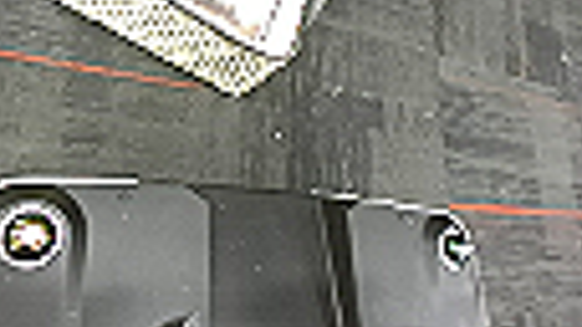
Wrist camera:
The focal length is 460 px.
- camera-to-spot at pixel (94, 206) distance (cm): 43
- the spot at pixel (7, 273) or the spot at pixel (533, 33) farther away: spot at pixel (533, 33)
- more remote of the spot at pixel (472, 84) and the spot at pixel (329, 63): spot at pixel (472, 84)
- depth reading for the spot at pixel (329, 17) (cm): 100
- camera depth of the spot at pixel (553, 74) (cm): 147
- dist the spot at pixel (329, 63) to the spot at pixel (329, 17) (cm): 11
